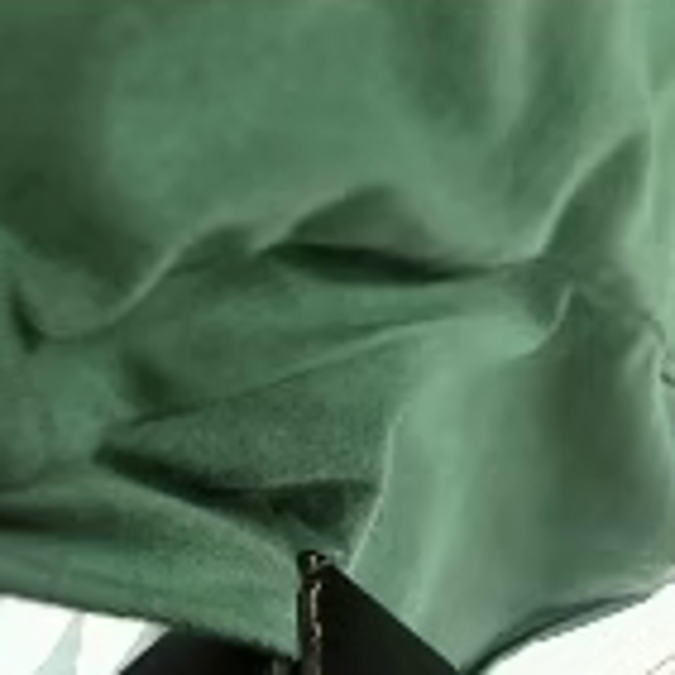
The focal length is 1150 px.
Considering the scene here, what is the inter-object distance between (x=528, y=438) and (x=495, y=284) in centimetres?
5.9

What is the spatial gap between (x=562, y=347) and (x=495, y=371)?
0.92 inches

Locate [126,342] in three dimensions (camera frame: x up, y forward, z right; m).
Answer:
(-0.001, 0.149, -0.027)

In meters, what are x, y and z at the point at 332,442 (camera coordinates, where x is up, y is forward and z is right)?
(-0.017, 0.181, -0.001)

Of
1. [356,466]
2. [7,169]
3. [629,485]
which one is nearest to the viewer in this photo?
[7,169]

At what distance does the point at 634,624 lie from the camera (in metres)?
0.387

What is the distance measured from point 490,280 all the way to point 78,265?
0.091 metres

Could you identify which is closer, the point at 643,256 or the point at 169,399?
the point at 169,399

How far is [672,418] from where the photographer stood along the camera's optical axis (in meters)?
0.294

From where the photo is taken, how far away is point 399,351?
0.625 feet

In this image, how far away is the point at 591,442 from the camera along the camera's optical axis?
10.69 inches

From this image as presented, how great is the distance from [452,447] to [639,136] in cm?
6.9

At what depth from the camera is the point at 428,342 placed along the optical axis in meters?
0.195

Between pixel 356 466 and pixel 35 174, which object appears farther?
pixel 356 466

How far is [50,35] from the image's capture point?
118 millimetres

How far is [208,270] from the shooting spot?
0.156 m

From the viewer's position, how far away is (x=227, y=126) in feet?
0.469

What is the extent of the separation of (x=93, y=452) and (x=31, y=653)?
0.035 metres

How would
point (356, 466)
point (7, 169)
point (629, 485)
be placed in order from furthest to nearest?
1. point (629, 485)
2. point (356, 466)
3. point (7, 169)

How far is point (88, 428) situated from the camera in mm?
146

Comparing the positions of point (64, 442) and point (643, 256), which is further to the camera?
point (643, 256)

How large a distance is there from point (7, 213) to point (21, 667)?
0.069 meters

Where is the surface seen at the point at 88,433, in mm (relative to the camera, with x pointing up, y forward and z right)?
(-12, 146, -32)
